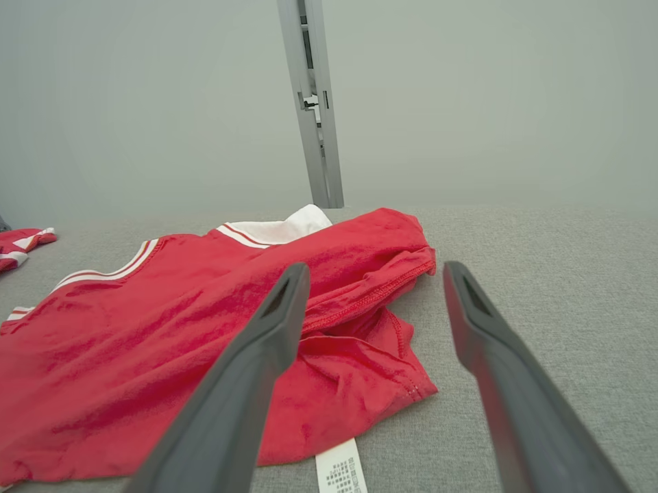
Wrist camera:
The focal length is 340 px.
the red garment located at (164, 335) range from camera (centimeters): 27.3
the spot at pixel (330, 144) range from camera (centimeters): 75.5
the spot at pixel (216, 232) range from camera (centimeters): 43.8
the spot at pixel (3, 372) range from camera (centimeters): 28.7
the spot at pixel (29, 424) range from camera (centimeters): 24.1
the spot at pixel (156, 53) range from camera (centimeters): 73.4
